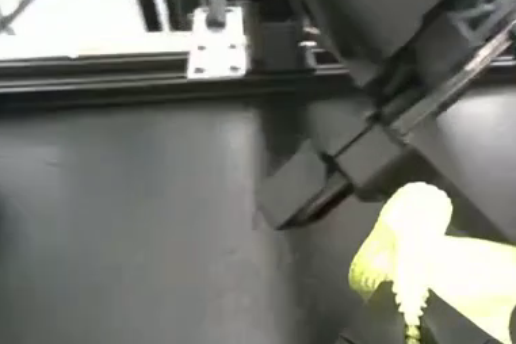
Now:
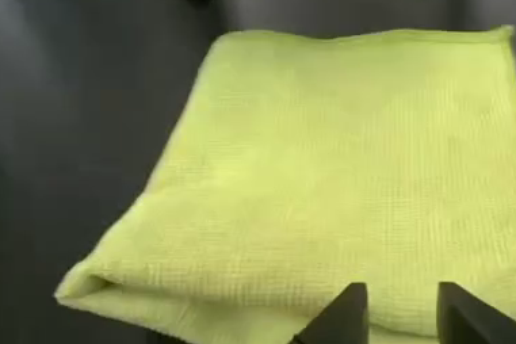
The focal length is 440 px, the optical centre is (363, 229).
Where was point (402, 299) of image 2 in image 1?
out of view
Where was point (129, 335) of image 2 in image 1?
out of view
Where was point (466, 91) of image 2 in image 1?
out of view
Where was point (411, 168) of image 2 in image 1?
out of view
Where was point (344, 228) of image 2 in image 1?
out of view
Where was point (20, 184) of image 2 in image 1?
out of view
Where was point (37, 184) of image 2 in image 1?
out of view
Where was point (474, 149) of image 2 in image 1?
out of view
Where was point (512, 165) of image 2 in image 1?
out of view
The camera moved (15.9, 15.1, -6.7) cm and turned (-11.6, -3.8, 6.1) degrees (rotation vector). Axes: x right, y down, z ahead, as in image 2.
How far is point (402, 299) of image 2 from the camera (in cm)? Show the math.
Same point in image 1: out of view, so can't triangulate
Depth ≈ 15.9 cm
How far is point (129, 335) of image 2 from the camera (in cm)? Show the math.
Same point in image 1: out of view, so can't triangulate
Depth ≈ 16.5 cm
